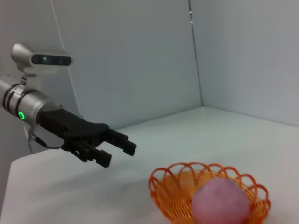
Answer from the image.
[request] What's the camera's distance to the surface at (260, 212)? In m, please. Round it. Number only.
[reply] 0.31
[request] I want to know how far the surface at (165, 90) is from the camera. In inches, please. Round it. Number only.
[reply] 35
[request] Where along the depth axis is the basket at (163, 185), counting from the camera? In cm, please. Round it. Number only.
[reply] 40
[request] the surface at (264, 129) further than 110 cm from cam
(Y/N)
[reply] N
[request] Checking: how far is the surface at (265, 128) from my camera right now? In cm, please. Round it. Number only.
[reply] 64
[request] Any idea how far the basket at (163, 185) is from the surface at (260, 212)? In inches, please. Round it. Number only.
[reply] 5
